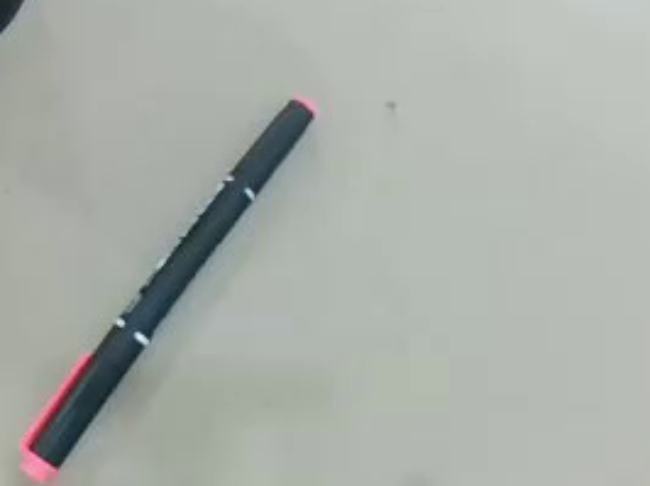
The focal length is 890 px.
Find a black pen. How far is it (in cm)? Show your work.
Location: (94, 377)
Edge pixels: (26, 473), (297, 100)
Size in the image = √((297 − 26)² + (473 − 100)²) = 461 px
Real size ≈ 13.0 cm
Depth = focal length × real size ÷ size in the image = 890 × 13.0 ÷ 461 = 25.1 cm
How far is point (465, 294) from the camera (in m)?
0.259
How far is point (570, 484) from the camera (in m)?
0.258
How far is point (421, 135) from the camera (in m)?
0.262
